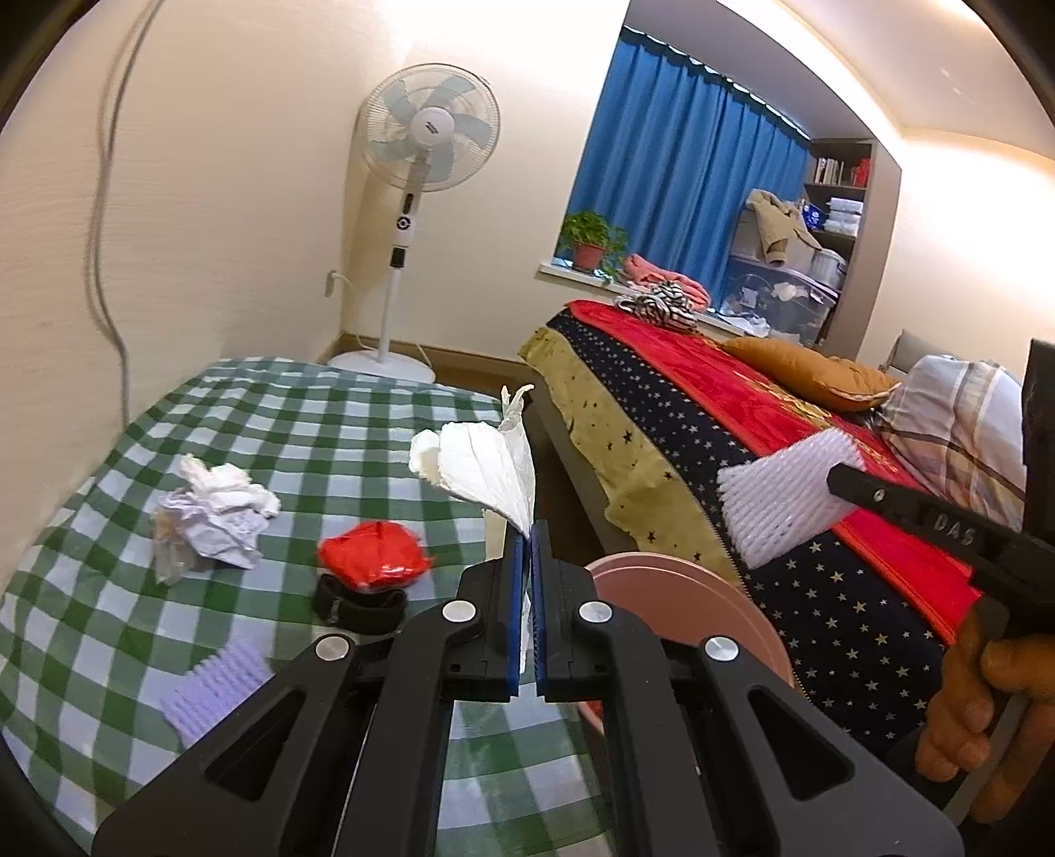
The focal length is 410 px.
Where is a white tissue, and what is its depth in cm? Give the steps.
Location: (478, 462)
Edges: (409, 464), (531, 460)
Size in pixels = √((531 − 409)² + (464 − 460)²) = 122 px
Actual size ≈ 4.2 cm
Distance = focal length × actual size ÷ size in pixels = 410 × 4.2 ÷ 122 = 14.1 cm
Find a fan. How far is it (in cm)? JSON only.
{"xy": [426, 129], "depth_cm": 90.6}
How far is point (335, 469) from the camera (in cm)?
38.1
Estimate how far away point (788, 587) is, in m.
0.330
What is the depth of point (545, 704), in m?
0.217
